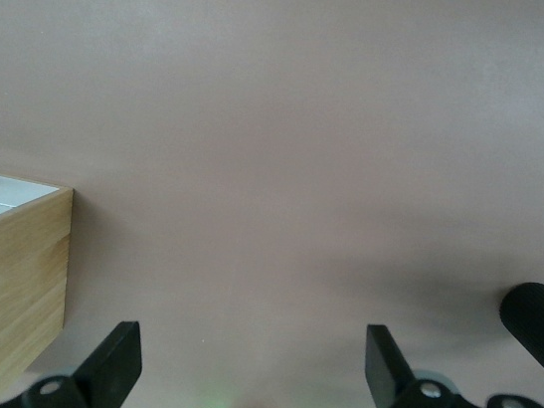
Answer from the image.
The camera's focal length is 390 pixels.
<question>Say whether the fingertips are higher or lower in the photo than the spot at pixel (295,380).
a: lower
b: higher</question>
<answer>b</answer>
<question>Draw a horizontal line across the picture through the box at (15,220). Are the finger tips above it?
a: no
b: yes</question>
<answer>a</answer>
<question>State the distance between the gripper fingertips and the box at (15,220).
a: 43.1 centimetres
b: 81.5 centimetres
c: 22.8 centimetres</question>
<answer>a</answer>
